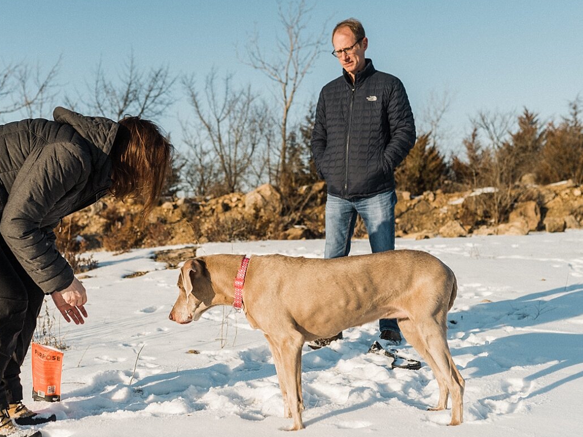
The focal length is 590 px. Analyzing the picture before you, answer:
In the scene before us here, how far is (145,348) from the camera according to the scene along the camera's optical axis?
507cm

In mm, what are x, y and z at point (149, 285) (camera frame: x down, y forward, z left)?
(949, 8172, 2018)

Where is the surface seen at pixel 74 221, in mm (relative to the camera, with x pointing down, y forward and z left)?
(76, 17922, 6815)

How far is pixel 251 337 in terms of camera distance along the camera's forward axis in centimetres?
559

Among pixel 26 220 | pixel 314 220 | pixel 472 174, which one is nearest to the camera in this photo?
pixel 26 220

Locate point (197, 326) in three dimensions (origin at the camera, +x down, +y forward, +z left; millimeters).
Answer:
(1115, 5940, 967)

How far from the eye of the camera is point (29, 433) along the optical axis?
2.98m

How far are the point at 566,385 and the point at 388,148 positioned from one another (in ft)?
7.65

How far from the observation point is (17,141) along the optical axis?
9.76 feet

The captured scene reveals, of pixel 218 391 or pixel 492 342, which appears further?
pixel 492 342

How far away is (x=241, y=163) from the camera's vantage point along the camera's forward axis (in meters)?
24.7

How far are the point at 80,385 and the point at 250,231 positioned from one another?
10.9 m

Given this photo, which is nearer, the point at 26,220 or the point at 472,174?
the point at 26,220

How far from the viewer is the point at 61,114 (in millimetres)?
3093

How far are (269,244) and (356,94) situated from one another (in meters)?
6.61

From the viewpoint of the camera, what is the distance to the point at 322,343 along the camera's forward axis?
5.14 m

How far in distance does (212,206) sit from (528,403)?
53.2 feet

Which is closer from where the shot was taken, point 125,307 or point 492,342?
point 492,342

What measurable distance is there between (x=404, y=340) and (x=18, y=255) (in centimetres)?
372

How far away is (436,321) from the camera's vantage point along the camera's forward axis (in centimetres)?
370

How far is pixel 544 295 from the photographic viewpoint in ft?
25.3

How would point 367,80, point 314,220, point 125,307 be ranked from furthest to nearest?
1. point 314,220
2. point 125,307
3. point 367,80

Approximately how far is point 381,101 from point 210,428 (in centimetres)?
333
